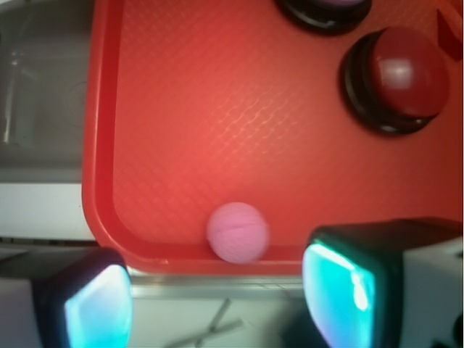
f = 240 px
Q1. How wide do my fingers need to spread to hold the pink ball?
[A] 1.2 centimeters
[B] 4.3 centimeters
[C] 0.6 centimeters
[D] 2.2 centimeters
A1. B

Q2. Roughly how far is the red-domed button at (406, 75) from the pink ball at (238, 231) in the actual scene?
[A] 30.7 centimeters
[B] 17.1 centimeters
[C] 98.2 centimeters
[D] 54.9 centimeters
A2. B

